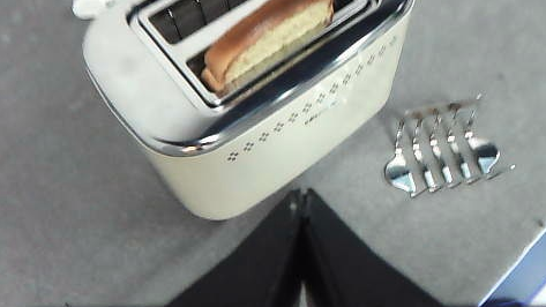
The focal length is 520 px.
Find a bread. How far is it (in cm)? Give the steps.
Position in the image: (299, 12)
Opposite edges: (251, 14), (282, 56)
Apparent size = sqrt((282 - 251)^2 + (56 - 14)^2) = 52 px
Physical size: about 3.8 cm
Depth = focal length * physical size / apparent size = 520 * 3.8 / 52 = 38.0 cm
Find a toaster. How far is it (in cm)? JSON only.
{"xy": [225, 150], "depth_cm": 36.1}
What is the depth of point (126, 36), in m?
0.39
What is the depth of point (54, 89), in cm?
57.9
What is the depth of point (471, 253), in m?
0.49
